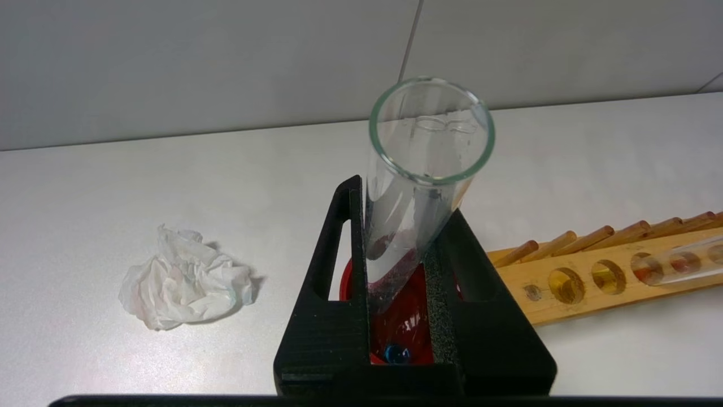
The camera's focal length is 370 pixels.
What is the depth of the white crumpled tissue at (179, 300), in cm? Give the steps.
Real size ≈ 7.2 cm
Edges: (161, 330), (214, 249)
Size in pixels = √((214 − 161)² + (330 − 249)²) = 97 px
Depth = focal length × real size / size in pixels = 370 × 7.2 / 97 = 27.5 cm
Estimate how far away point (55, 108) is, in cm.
28.9
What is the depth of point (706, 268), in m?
0.233
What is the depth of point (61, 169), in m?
0.318
